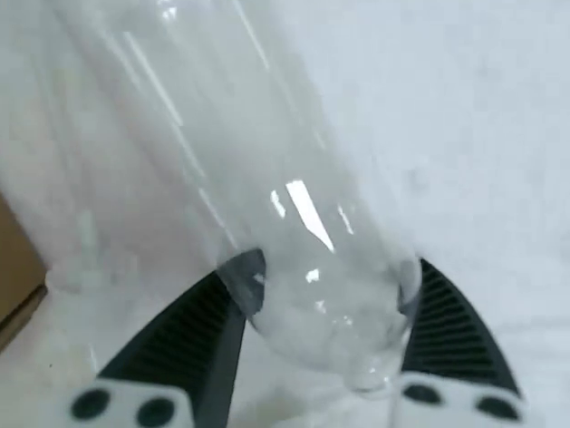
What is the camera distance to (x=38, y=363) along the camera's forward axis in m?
0.157

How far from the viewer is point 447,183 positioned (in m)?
0.129

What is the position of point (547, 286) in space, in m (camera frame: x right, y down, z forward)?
(0.090, 0.025, 0.139)

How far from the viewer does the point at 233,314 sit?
123 mm

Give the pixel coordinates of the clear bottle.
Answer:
(267, 169)

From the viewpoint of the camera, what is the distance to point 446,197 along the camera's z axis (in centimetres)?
13.0

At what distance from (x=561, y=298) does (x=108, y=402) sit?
0.472 feet

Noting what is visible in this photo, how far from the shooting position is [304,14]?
0.115 metres

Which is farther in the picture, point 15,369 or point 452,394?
point 15,369

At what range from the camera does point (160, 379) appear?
9.3cm

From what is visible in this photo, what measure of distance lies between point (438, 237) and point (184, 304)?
8.4cm

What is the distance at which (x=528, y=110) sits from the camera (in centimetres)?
12.0

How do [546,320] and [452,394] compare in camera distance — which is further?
[546,320]

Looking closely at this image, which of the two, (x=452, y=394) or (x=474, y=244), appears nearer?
(x=452, y=394)

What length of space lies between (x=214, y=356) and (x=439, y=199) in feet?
0.273

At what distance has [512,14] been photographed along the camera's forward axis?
11.2cm

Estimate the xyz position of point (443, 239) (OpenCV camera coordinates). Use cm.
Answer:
(5.3, 0.9, 13.5)

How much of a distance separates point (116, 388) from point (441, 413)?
65 mm
